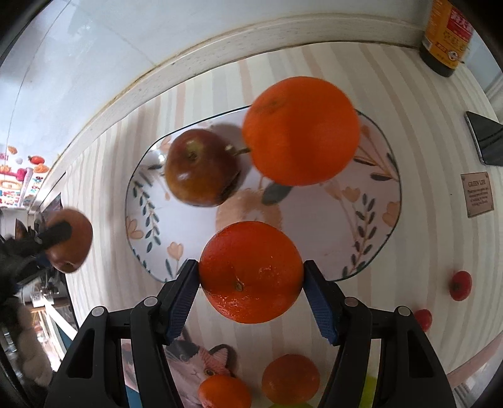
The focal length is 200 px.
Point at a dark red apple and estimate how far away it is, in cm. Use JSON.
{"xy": [201, 167], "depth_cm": 13.2}
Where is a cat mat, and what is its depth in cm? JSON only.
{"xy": [194, 364], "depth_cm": 18.8}
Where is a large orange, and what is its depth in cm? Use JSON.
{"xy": [301, 130], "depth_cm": 9.6}
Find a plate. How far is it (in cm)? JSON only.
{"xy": [135, 194], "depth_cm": 20.3}
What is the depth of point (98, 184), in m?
0.273
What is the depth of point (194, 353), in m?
0.189
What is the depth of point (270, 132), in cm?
10.2
